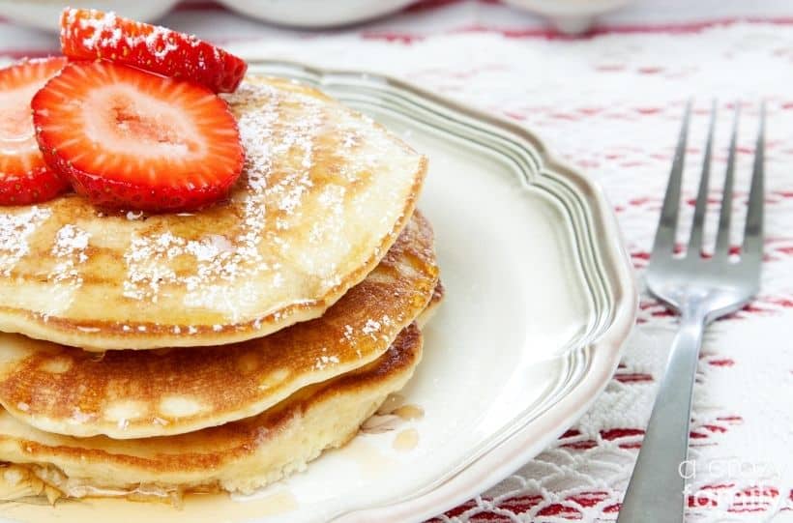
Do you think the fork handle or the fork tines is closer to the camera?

the fork handle

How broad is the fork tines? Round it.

0.02 m

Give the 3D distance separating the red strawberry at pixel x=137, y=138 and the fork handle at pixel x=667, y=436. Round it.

0.10 m

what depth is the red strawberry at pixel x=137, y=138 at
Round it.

0.24 m

